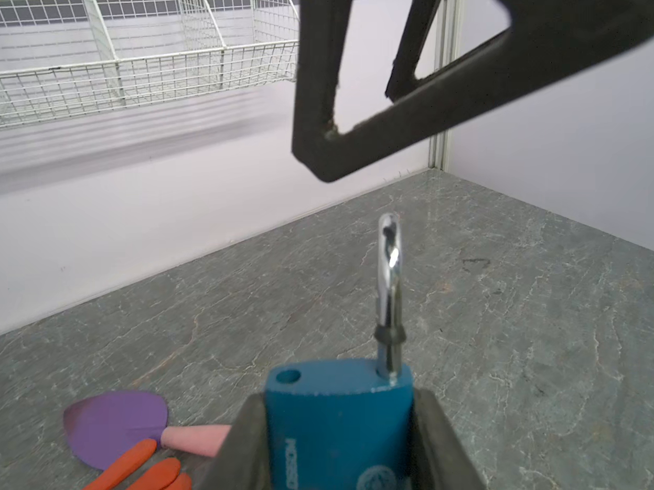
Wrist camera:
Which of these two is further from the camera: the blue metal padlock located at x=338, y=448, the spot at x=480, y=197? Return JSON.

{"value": "spot at x=480, y=197"}

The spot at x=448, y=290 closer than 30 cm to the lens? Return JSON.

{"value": false}

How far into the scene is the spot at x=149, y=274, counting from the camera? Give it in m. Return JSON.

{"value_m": 0.587}

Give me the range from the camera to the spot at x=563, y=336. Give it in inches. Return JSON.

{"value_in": 16.5}

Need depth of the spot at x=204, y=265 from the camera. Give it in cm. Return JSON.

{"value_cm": 58.9}

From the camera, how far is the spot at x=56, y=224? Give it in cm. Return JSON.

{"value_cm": 51.2}

